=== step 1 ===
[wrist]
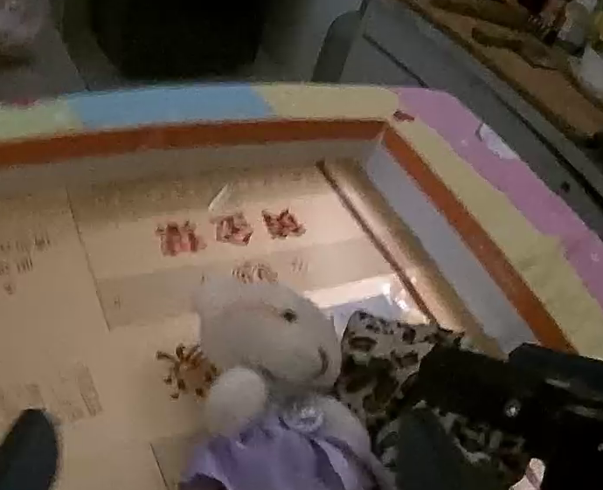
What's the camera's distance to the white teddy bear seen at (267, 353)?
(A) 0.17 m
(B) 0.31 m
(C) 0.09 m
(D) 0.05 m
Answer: A
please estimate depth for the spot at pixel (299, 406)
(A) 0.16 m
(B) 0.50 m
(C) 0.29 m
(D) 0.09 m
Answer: A
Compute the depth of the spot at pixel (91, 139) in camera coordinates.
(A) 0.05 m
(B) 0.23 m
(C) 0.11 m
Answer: B
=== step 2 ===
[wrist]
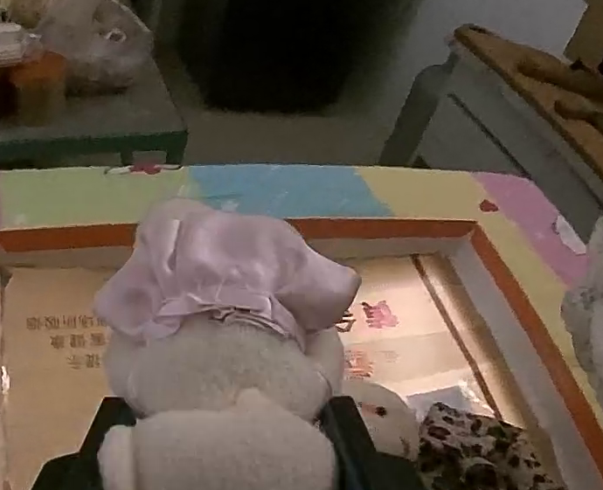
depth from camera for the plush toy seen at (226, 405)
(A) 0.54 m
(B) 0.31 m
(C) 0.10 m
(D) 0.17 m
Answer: C
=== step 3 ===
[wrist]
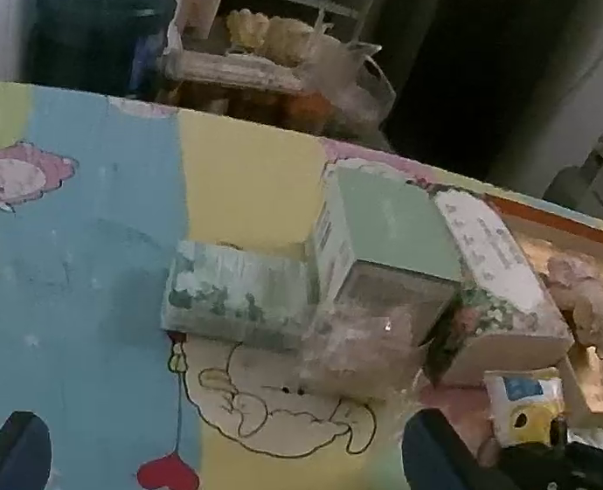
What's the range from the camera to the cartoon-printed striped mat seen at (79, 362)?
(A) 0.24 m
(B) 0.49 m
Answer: A
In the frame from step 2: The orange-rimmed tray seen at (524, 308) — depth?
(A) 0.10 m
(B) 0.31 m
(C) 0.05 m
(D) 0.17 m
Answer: B
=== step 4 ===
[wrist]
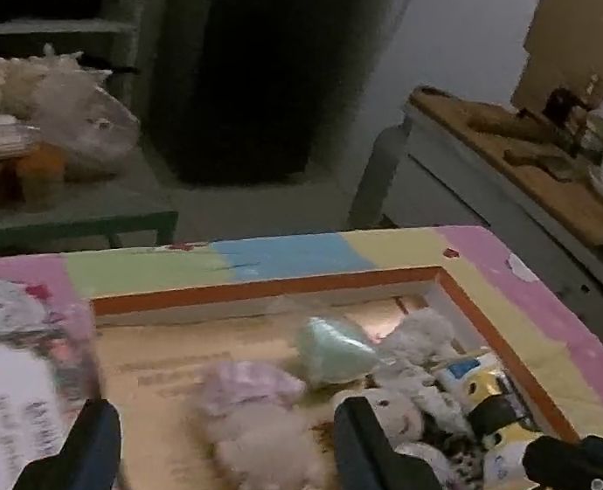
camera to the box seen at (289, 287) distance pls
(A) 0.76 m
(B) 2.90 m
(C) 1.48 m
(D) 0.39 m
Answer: D
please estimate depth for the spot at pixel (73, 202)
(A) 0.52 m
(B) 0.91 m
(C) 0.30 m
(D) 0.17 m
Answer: B
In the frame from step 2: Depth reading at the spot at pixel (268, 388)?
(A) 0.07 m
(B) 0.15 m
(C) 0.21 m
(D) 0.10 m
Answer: D
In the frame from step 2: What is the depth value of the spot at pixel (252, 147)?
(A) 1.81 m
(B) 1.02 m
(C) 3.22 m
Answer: A
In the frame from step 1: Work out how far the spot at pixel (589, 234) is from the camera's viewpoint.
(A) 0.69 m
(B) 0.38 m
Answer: B
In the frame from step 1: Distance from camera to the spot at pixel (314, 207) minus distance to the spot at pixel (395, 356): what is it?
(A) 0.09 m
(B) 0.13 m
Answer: A
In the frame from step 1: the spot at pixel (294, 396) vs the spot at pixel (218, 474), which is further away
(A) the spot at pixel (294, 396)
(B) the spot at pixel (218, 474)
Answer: A
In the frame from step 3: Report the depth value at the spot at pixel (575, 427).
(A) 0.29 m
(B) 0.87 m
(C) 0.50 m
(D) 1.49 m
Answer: A
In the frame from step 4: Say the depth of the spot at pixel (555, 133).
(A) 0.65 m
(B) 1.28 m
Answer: B
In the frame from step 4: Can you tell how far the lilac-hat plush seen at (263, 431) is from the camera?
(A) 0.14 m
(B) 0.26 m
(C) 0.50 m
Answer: B
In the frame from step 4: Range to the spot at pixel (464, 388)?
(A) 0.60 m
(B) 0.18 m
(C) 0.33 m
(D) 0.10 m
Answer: C
